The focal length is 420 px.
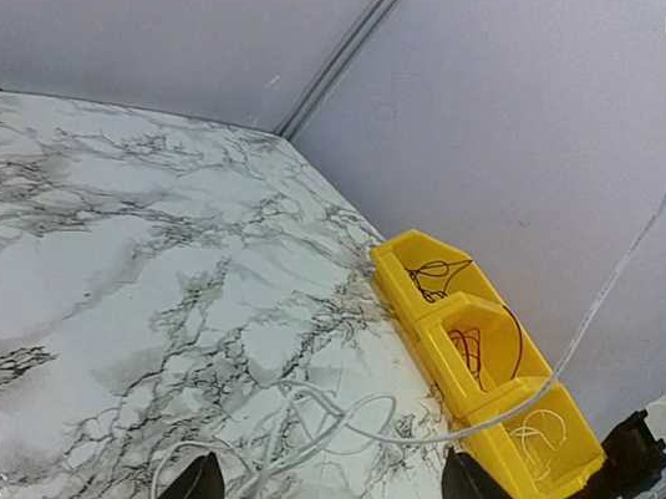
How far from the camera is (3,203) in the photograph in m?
0.243

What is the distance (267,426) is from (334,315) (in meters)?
0.171

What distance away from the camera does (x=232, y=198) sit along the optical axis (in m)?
0.469

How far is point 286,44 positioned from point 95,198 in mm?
451

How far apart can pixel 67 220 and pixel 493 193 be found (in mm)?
599

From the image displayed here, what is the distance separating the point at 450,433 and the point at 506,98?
1.712ft

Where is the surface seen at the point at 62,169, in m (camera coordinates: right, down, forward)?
(-0.237, -0.071, 0.314)

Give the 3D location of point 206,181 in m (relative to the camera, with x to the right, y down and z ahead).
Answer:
(-0.145, -0.079, 0.463)

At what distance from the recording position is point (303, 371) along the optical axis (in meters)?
0.328

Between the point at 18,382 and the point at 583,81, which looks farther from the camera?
the point at 583,81

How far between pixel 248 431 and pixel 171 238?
0.181 metres

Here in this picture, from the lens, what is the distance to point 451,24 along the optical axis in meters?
0.652

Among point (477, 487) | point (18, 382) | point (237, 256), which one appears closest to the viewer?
point (477, 487)

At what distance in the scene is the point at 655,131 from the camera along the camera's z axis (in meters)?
0.506

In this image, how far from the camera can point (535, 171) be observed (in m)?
0.612

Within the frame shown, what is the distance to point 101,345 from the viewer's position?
8.90 inches

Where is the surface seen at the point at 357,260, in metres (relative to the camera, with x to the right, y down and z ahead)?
(0.033, 0.015, 0.556)

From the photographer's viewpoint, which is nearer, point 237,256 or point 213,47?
point 237,256

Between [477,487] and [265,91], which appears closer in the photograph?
[477,487]

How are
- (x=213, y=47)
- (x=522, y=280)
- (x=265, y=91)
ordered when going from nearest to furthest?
(x=213, y=47)
(x=522, y=280)
(x=265, y=91)

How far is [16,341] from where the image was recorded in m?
0.186

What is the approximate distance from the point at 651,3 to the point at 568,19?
0.158 meters

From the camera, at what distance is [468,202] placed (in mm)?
670
